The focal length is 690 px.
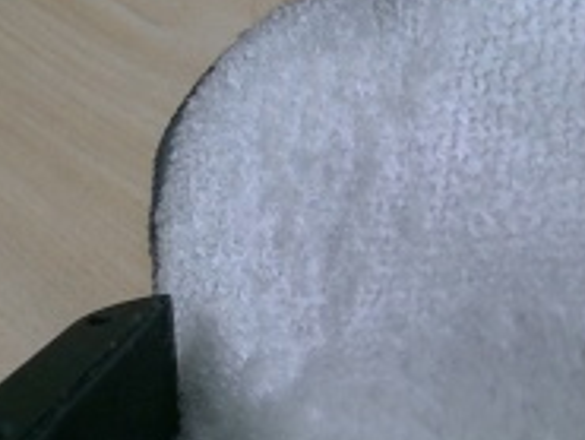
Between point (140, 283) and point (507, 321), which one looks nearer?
point (507, 321)

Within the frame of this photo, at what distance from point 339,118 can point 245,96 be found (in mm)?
16

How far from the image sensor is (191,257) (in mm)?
102

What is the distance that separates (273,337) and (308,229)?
0.016 m

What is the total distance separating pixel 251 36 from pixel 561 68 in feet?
0.164

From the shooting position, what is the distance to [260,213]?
0.101 meters

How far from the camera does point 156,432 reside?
0.288 ft

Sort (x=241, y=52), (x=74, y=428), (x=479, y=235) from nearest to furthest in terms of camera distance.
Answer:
(x=74, y=428) → (x=479, y=235) → (x=241, y=52)

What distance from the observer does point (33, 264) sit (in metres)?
0.132

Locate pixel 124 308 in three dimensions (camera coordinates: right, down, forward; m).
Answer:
(-0.021, 0.011, 0.090)

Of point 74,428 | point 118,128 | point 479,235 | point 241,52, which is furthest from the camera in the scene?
point 118,128

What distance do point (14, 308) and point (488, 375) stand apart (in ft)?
0.285

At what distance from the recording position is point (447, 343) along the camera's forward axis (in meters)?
0.085

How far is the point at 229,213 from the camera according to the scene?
0.103m

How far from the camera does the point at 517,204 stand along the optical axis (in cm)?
8.9

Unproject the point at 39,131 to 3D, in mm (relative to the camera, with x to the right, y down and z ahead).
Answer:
(-49, -17, 145)

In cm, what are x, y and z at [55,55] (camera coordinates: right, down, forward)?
(-4.8, -3.3, 15.3)

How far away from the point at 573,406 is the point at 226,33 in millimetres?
102

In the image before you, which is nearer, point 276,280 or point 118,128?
point 276,280

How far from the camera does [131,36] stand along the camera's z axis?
0.496 ft

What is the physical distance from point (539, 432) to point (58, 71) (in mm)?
120

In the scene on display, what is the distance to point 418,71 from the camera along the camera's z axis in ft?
0.333

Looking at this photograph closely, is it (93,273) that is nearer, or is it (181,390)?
(181,390)
